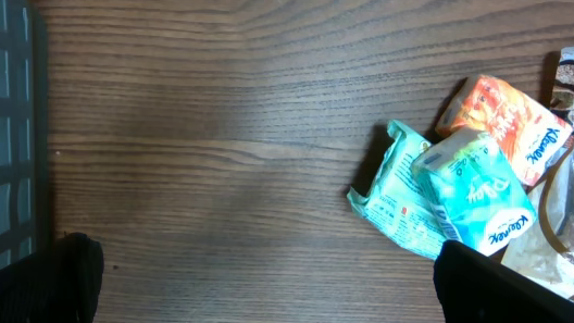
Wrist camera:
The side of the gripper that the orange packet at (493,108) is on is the right.
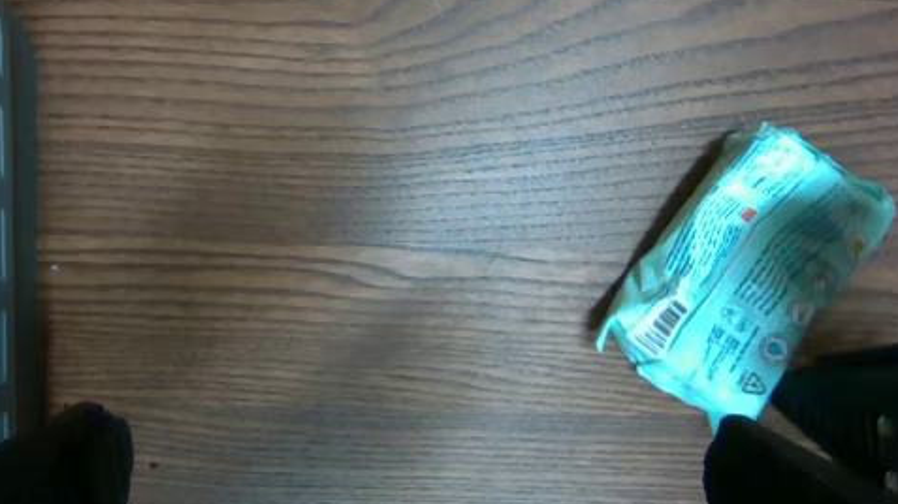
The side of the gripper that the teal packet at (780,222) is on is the right.
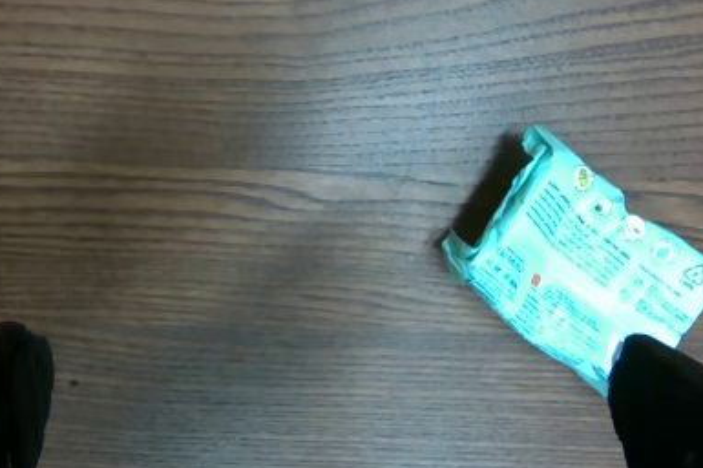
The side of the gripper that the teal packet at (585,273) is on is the right.
